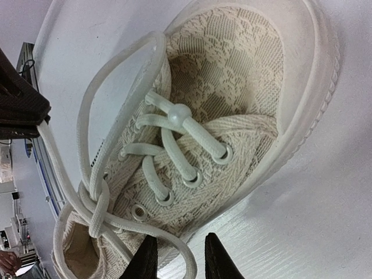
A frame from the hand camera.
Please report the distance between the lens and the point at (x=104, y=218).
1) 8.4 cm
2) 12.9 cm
1
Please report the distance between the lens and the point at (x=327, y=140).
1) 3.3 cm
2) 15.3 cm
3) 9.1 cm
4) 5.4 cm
3
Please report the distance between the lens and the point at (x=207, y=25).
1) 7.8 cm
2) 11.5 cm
1
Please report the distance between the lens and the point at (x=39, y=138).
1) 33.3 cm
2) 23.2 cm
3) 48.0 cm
1
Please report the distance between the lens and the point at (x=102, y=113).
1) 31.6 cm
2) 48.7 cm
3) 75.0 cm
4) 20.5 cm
4
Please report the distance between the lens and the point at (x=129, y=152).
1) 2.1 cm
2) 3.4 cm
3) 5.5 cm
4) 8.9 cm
4
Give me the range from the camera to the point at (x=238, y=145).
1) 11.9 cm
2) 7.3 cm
2
